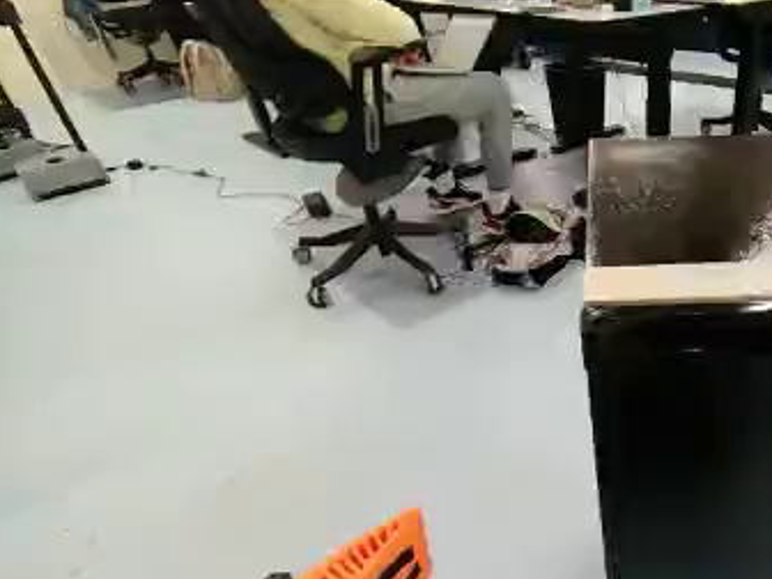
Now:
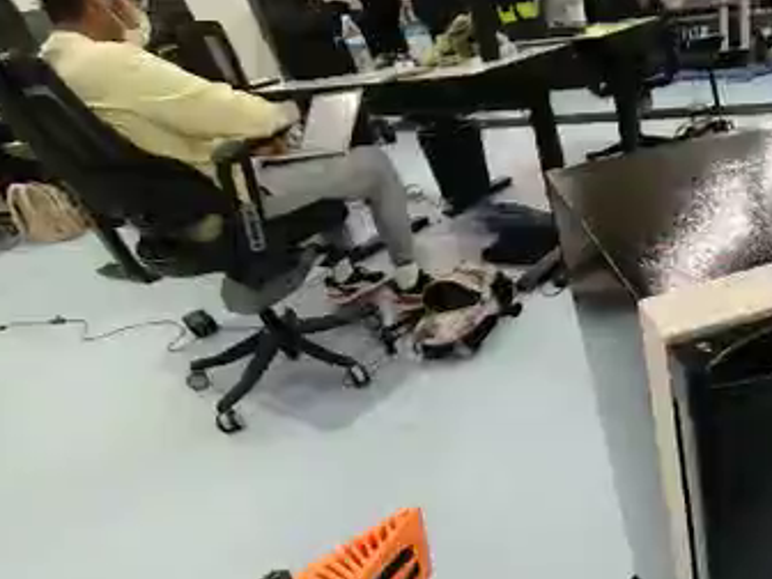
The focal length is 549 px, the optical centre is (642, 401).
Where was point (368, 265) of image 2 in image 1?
[468, 184]
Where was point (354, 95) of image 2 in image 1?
[488, 21]
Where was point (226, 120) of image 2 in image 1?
[366, 26]
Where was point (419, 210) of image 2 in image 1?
[528, 141]
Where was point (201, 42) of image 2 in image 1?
out of view
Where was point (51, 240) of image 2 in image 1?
[211, 98]
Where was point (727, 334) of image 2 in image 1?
[624, 310]
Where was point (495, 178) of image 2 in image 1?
[608, 124]
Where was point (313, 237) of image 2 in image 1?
[426, 148]
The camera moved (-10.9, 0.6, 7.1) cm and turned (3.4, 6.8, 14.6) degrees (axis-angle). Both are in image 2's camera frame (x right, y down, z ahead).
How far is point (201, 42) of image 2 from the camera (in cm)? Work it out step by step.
In image 1: out of view, so can't triangulate
Estimated depth ≈ 226.0 cm
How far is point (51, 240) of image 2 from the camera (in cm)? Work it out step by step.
In image 1: (211, 98)
Lens distortion: too large to triangulate
Estimated depth ≈ 444.2 cm
